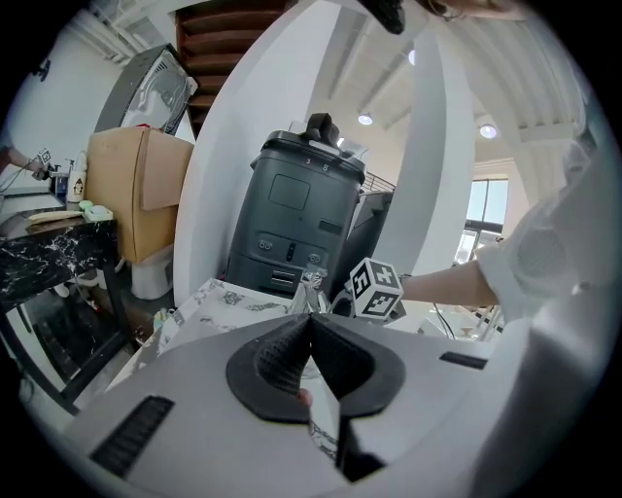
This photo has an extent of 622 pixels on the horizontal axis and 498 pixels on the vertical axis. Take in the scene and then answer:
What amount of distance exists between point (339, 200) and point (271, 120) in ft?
2.884

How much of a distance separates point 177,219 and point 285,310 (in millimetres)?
572

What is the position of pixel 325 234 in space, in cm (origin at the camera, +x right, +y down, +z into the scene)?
(7.5, -4.6, 65.6)

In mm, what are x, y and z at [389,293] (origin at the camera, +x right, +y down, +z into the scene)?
(129, 77, 210)

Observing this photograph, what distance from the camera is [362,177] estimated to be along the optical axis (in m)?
0.628

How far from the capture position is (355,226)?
41.45 inches

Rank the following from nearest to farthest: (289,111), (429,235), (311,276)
(311,276)
(429,235)
(289,111)

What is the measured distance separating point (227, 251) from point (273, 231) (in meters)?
0.503

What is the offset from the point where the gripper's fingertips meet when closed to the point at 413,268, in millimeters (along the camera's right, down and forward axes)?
(308, 19, 273)

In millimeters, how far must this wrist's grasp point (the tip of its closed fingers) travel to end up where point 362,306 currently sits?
143

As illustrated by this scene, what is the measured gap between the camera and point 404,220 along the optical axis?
471 mm

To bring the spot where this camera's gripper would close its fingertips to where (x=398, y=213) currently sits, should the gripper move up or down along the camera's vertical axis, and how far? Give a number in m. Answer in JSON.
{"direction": "up", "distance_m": 0.176}

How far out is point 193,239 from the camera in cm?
51.9

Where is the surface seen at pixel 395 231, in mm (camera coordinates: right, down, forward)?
(331, -50, 511)

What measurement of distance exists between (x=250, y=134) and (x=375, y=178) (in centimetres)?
647.4

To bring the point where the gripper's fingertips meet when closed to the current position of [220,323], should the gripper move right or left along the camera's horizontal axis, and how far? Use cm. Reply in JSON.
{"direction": "left", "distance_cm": 18.7}

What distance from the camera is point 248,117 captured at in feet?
1.855

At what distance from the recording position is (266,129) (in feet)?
2.895

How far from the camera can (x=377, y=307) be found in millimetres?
220

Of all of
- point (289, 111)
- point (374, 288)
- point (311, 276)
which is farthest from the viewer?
point (289, 111)

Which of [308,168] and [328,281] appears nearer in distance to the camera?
[308,168]

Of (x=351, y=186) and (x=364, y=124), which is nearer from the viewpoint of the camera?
(x=351, y=186)

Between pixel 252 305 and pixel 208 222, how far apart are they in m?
0.498

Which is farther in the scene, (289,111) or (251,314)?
(289,111)

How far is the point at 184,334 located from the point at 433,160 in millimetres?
781

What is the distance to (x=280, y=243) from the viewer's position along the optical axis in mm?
625

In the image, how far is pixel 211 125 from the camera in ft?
1.359
